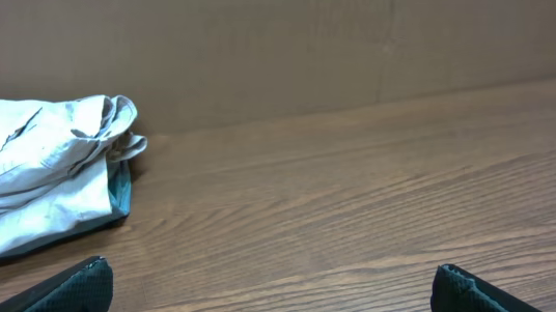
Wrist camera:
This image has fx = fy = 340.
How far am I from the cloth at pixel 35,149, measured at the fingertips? 32.1 cm
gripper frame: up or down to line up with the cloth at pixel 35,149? down
